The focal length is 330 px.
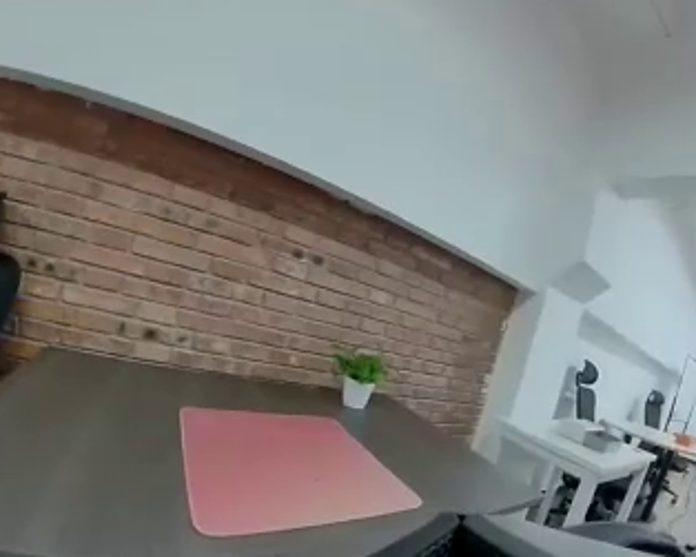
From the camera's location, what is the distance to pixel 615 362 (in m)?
2.254

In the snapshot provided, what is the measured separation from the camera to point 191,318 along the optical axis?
106.5 cm

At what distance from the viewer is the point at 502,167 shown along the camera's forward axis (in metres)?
1.374

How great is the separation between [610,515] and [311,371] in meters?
2.464

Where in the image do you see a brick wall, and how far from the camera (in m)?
(185,276), 1.056 m

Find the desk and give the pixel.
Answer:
[34, 462]

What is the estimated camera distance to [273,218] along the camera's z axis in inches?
45.66

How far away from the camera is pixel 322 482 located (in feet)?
1.828

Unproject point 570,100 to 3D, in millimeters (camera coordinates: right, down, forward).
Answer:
(1154, -1079, 1564)

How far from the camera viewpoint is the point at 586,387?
72.87 inches

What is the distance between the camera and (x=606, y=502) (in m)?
1.615

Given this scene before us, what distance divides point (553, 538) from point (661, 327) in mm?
3786

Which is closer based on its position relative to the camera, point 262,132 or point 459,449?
point 459,449

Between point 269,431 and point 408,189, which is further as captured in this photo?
point 408,189

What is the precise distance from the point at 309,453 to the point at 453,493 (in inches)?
12.72

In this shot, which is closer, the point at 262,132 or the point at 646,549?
the point at 646,549

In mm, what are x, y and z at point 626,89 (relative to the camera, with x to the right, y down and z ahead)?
(1507, -1239, 1473)

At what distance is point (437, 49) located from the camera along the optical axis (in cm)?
121.2

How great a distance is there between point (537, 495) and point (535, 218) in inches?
51.46

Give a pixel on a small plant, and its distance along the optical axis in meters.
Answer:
(360, 376), 1.081 meters
